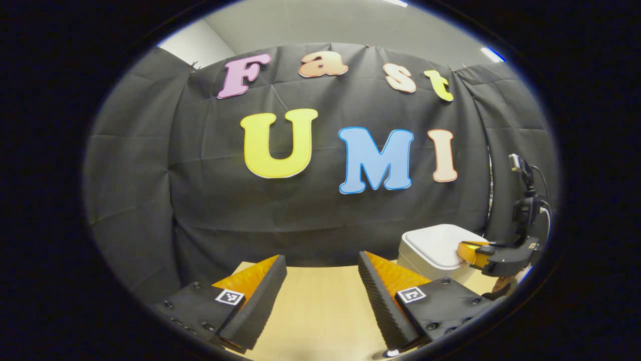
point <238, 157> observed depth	77.7 cm
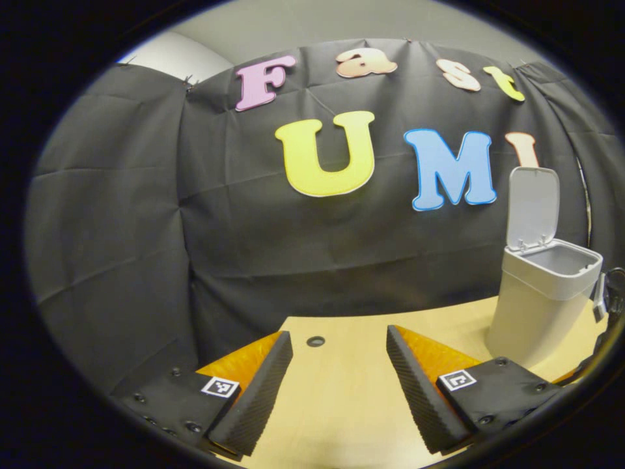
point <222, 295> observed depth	97.9 cm
